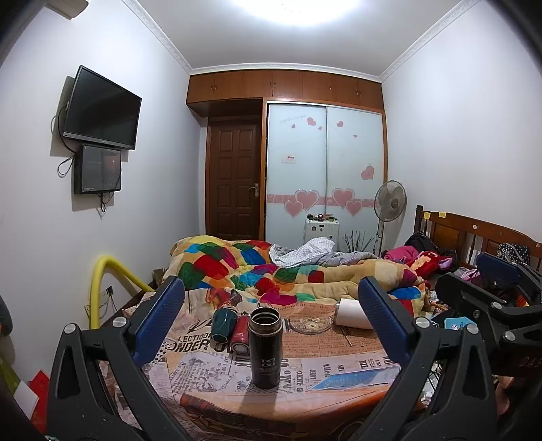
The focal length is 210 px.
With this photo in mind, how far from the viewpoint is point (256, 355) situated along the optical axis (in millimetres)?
319

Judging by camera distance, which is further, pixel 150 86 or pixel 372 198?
pixel 372 198

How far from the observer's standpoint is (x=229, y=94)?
2.200 meters

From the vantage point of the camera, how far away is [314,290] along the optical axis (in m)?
0.920

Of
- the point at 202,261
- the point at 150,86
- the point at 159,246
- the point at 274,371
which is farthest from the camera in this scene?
the point at 159,246

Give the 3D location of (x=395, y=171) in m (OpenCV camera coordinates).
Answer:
(1.452, -0.554, 2.078)

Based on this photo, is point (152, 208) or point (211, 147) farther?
point (211, 147)

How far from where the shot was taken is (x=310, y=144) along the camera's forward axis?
7.576 feet

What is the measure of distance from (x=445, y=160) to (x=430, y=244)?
689 mm

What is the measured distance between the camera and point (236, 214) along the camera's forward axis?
3.077 metres

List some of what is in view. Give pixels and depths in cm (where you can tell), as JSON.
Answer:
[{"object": "white cup", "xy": [352, 314], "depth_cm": 51.3}, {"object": "patchwork quilt", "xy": [271, 271], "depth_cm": 110.6}, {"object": "yellow pipe", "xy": [96, 285]}, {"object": "newspaper-covered table", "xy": [338, 400]}, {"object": "glass ashtray", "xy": [310, 323]}, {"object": "red cup", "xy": [239, 334], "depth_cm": 45.8}]

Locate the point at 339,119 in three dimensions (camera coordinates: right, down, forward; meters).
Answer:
(0.823, -1.198, 2.237)

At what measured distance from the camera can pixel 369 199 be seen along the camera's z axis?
7.716ft

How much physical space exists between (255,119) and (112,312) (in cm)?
294.7

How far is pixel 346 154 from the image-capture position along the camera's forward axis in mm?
2300

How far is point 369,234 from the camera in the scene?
94.16 inches

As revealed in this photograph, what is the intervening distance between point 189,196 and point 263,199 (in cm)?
107.2

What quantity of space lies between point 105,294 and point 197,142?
2.420 m
